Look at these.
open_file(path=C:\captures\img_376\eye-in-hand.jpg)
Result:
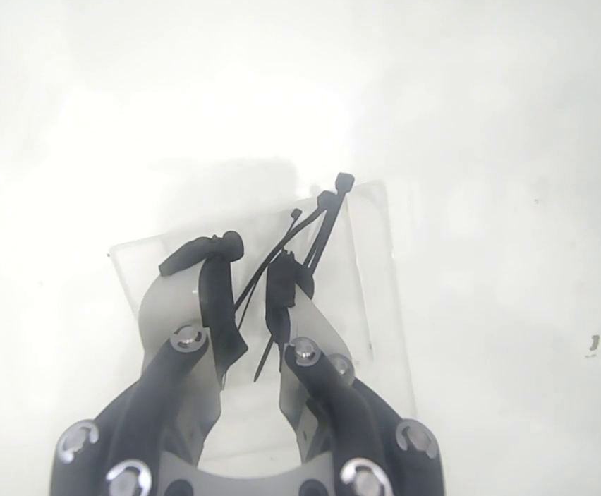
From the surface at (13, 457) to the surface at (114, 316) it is 11.6 centimeters.
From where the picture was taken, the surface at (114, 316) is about 15.8 centimeters away.
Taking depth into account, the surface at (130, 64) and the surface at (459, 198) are 17.1 centimeters apart.
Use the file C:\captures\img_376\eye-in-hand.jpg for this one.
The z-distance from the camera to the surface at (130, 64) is 14.6 centimeters.
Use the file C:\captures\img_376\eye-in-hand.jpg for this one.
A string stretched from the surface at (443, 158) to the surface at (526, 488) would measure 19.1 centimeters.
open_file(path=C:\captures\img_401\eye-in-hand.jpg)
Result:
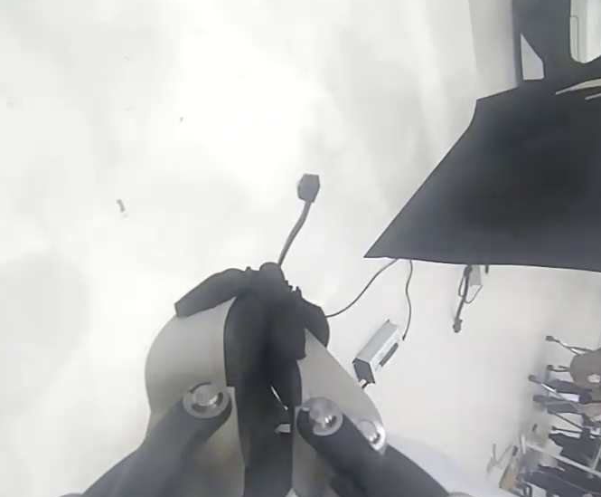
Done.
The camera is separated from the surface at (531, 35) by 219.1 centimeters.
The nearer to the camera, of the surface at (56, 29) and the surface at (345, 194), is the surface at (56, 29).
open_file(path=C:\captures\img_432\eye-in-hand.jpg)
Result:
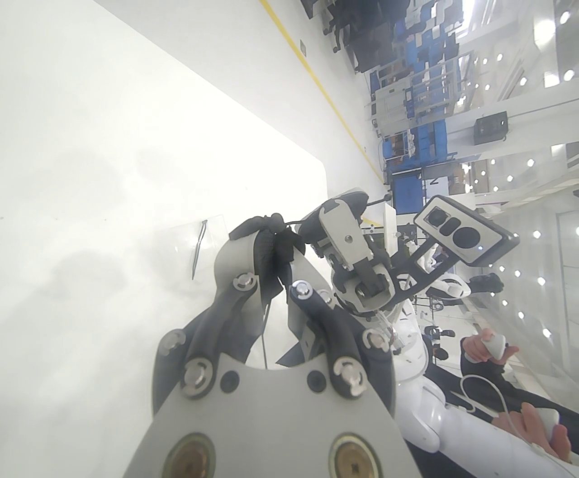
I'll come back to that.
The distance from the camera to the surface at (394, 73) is 490.2 centimeters.
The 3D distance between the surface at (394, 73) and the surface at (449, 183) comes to 362.6 centimeters.
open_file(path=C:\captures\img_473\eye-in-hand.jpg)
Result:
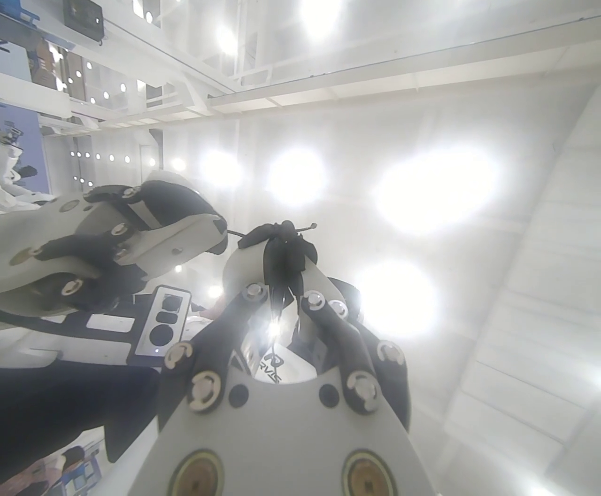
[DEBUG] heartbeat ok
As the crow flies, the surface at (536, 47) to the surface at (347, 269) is 552.3 centimeters.
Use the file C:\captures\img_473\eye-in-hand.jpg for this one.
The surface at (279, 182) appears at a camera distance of 727.5 centimeters.
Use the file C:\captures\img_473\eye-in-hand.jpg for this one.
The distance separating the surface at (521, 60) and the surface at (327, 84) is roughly 377.3 centimeters.
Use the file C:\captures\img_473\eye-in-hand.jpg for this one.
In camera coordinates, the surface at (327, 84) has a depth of 555.3 centimeters.
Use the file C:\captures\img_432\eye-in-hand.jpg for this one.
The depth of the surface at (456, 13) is 415.5 centimeters.
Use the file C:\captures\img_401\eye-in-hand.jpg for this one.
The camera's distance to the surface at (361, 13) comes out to 43.7 centimeters.
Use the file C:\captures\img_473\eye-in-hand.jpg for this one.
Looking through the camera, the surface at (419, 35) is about 463.1 centimeters away.
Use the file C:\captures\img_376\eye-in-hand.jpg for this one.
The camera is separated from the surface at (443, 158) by 16.7 centimeters.
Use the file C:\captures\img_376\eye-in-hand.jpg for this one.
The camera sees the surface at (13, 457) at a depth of 15.8 centimeters.
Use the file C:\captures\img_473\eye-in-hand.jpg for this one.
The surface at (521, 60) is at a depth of 382.9 centimeters.
